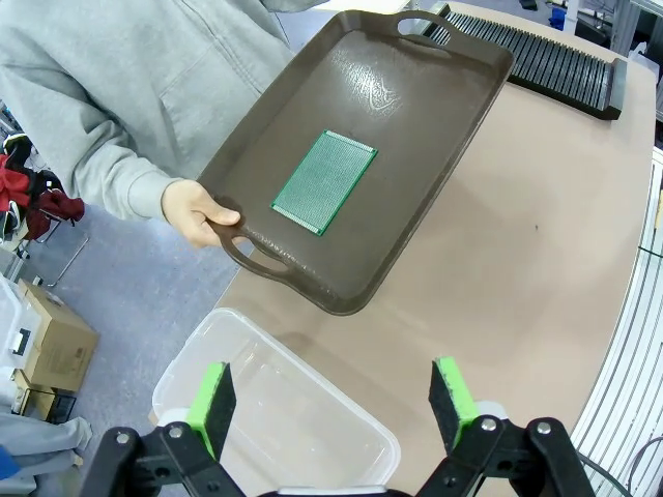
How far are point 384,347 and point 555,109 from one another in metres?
0.55

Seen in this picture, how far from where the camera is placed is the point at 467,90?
1.478 ft

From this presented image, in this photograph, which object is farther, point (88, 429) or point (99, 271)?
point (99, 271)

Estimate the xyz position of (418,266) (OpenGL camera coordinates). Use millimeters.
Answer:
(132, -19, -564)

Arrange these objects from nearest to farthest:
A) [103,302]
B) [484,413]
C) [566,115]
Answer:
[484,413] < [566,115] < [103,302]

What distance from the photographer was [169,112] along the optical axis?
21.29 inches

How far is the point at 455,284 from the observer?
0.54 meters

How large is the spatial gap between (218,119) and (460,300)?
0.49 m

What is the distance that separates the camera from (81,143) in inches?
18.24

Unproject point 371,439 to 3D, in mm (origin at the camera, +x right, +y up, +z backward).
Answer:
(57, -264, -489)

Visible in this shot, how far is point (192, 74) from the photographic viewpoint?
0.53 meters

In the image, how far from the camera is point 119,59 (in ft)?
1.45

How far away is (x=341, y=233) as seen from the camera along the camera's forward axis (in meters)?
0.46

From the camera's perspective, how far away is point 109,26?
0.41 metres

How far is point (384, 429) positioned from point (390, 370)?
11.5 centimetres

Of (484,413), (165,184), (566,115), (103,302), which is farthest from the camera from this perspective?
(103,302)

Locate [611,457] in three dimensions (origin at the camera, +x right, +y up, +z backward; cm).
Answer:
(50.6, -36.7, -46.6)

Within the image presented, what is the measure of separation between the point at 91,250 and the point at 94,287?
0.902 feet

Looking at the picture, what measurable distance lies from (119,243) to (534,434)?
223.9 centimetres

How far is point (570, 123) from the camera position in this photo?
1.900 ft

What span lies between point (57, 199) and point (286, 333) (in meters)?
2.08

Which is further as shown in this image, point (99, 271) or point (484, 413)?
point (99, 271)

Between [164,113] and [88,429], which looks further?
[88,429]
